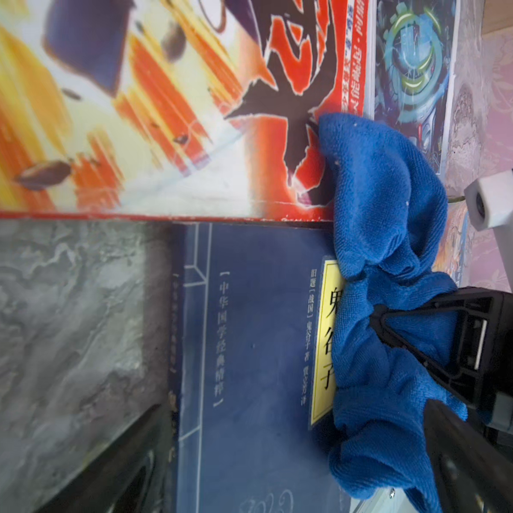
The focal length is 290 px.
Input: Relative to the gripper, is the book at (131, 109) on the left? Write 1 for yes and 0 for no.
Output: 1
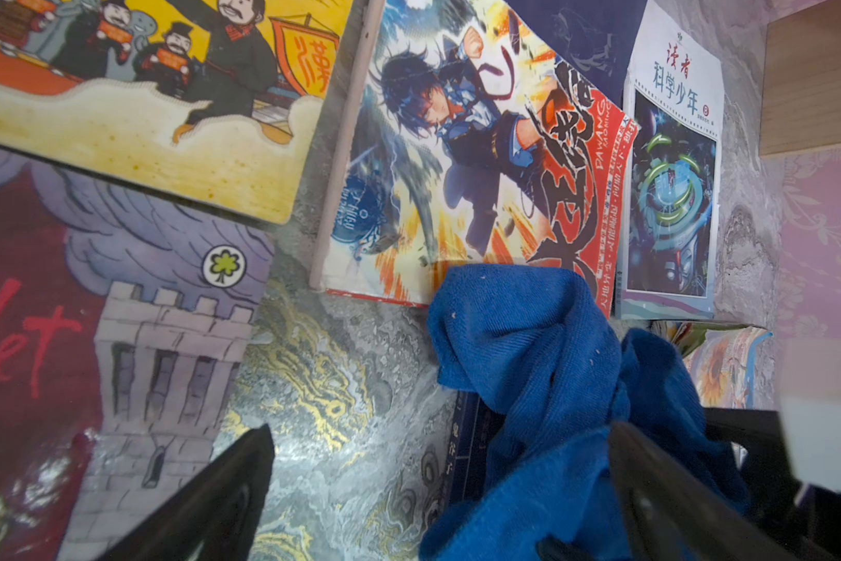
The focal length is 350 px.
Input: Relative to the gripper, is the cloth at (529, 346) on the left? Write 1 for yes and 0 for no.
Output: 0
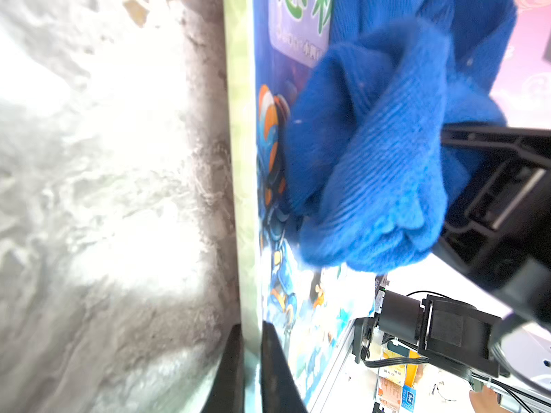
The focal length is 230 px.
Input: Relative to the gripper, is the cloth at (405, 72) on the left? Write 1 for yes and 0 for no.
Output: 0
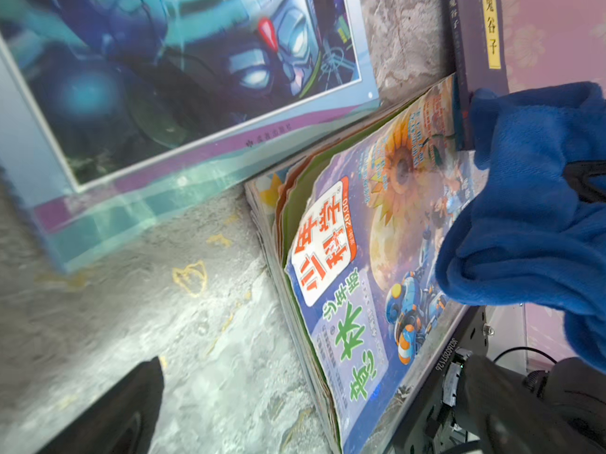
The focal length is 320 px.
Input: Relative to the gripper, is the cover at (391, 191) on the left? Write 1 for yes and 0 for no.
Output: 0
